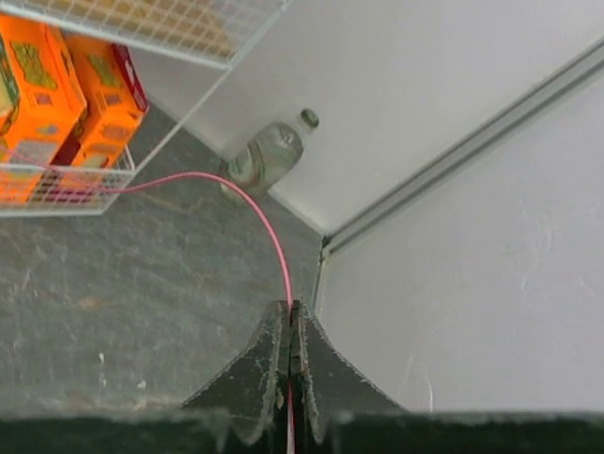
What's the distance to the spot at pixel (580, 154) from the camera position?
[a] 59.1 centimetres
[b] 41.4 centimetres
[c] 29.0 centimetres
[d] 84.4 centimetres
a
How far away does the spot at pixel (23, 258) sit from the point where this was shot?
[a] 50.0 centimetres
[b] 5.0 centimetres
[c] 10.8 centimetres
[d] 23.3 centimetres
a
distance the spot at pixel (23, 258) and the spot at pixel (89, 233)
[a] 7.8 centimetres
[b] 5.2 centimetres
a
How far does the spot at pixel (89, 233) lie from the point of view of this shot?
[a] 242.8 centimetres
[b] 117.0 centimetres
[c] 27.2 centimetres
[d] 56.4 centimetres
d
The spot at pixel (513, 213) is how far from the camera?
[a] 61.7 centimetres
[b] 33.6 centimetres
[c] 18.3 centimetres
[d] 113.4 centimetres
a
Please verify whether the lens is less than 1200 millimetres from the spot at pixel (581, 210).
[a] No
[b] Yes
b
